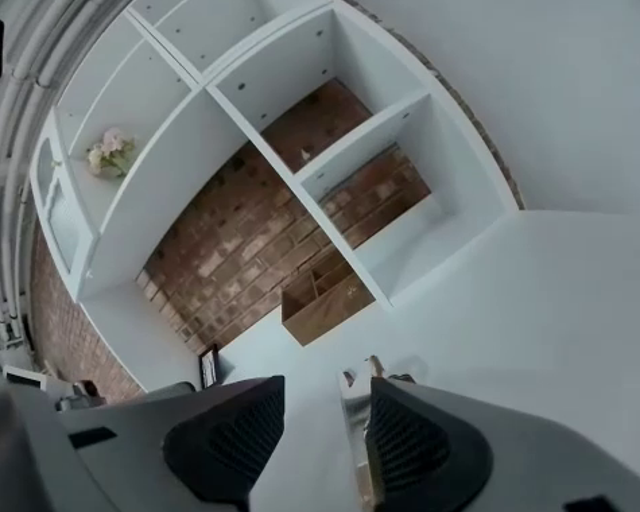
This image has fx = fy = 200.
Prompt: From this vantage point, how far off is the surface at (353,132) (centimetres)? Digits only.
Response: 28.0

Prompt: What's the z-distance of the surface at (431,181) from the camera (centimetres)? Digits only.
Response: 44.9

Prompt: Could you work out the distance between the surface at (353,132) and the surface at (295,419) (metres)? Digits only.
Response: 0.411

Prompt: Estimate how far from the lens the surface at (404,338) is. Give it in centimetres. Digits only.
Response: 23.0

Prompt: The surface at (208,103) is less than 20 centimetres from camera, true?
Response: no

